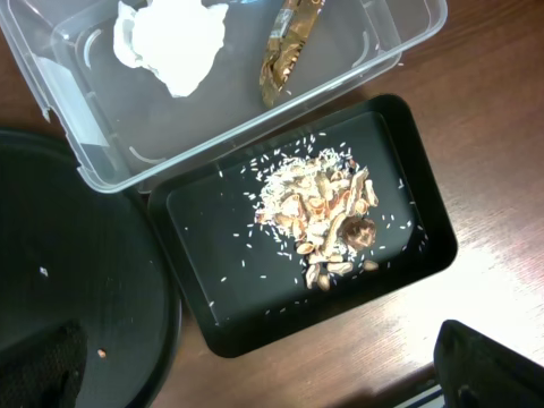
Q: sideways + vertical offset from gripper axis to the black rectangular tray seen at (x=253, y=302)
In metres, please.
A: The gripper should go 0.007 m to the left and 0.191 m down.
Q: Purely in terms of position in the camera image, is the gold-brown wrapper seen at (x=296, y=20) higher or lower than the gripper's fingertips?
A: The gold-brown wrapper seen at (x=296, y=20) is higher in the camera image.
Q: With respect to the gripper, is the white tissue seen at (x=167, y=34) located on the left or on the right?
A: For the white tissue seen at (x=167, y=34), it's left.
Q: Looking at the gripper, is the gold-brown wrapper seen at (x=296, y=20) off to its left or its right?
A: Right.
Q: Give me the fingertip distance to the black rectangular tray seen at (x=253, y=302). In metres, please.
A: Roughly 0.312 m.
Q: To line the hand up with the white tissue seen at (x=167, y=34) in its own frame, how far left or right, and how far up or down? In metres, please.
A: To center the white tissue seen at (x=167, y=34) on the tool axis, the gripper moves 0.080 m to the left and 0.073 m up.
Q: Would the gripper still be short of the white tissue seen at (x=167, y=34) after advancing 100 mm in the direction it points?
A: Yes.
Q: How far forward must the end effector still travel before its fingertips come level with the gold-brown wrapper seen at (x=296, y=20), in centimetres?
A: 32.3 cm along the approach axis.
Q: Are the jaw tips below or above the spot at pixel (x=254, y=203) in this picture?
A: The jaw tips appear below the spot at pixel (x=254, y=203) in the picture.
